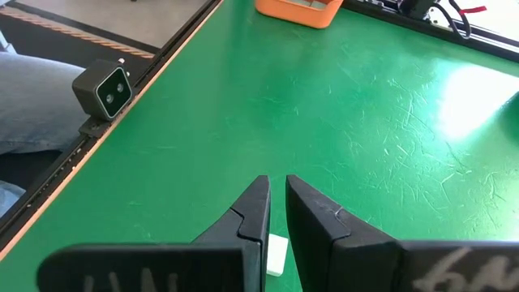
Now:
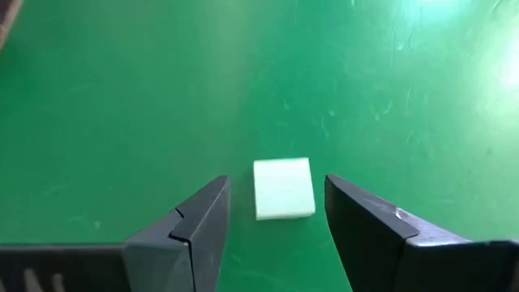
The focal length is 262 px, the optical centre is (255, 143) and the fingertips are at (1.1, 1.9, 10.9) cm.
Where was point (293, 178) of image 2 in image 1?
[278, 249]
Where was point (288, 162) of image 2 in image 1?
[279, 238]
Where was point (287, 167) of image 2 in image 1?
[278, 241]
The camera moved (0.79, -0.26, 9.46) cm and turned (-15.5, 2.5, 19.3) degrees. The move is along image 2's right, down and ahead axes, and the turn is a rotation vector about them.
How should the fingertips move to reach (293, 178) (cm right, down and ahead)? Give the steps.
In image 1: (278, 249)
Lens distortion: small, but the point shifts too little to triangulate reliably
Depth ≈ 14.7 cm
Right of the camera = (x − centre x) × depth ÷ focal length = (293 − 255) × 14.7 ÷ 262 = 2.1 cm
Down from the camera = (y − centre y) × depth ÷ focal length = (178 − 143) × 14.7 ÷ 262 = 2.0 cm
From the fingertips = (right, down, depth) − fingertips = (2.1, 2.0, 14.7) − (1.1, 1.9, 10.9) = (1.0, 0.1, 3.8) cm
Between the fingers? no
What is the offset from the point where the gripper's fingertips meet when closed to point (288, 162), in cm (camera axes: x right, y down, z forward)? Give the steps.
In image 1: (279, 238)
Lens distortion: small
Without the rotation = (279, 238) rotated by (15.5, -2.5, -19.3) degrees = (284, 154)
Parallax in y = 154 − 162 = -8 px, too small to triangulate
Depth ≈ 15.0 cm
Right of the camera = (x − centre x) × depth ÷ focal length = (288 − 255) × 15.0 ÷ 262 = 1.9 cm
Down from the camera = (y − centre y) × depth ÷ focal length = (162 − 143) × 15.0 ÷ 262 = 1.1 cm
From the fingertips = (right, down, depth) − fingertips = (1.9, 1.1, 15.0) − (1.1, 1.9, 10.9) = (0.8, -0.8, 4.1) cm
Between the fingers? no
